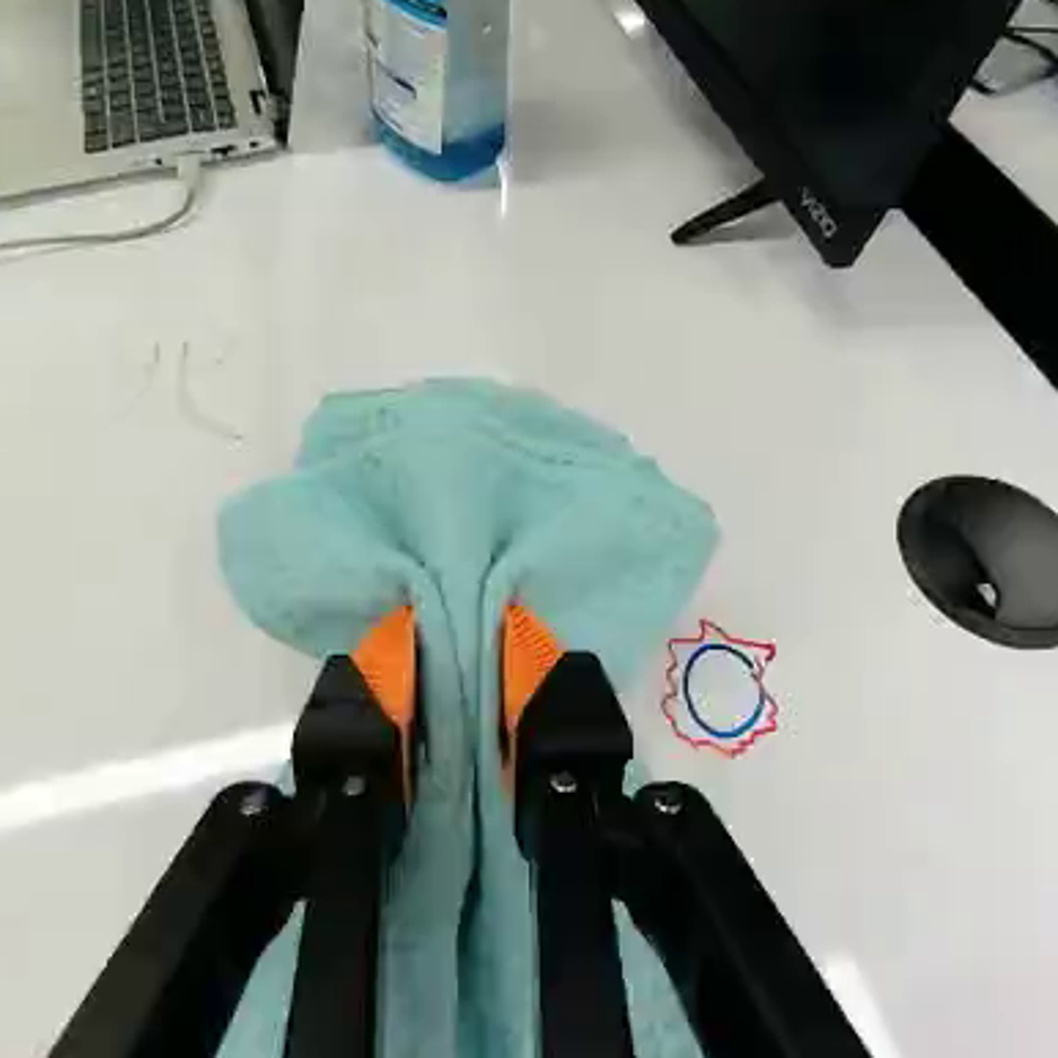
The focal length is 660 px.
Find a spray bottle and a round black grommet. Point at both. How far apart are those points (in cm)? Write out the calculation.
Spray bottle: pixel (437, 31), depth ≈ 35.7 cm
Round black grommet: pixel (996, 563), depth ≈ 30.6 cm
Offset in the image plane ≈ 39.1 cm
Depth offset = 35.7 - 30.6 = 5.1 cm
Straight-line distance = √(offset in the image plane² + depth offset²) = √(39.1² + 5.1²) = 39.4 cm
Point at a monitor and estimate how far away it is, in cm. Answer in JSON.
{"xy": [823, 4], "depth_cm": 30.6}
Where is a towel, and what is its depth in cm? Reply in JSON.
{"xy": [481, 456], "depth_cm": 20.3}
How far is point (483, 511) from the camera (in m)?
0.196
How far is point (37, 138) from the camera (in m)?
0.445
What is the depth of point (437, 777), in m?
0.159
